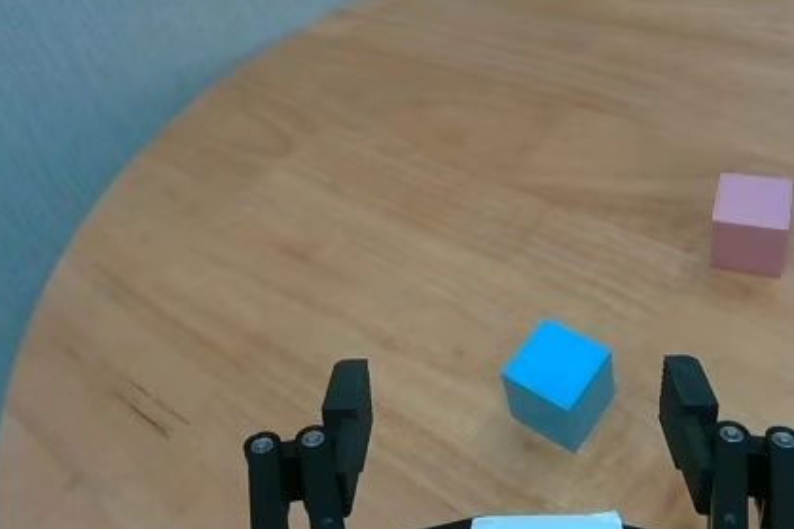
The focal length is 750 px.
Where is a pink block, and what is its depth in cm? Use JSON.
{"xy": [753, 207], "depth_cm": 31.0}
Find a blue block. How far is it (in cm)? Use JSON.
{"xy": [559, 387], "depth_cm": 26.4}
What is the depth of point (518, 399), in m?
0.278
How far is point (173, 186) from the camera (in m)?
0.443
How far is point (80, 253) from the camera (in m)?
0.413
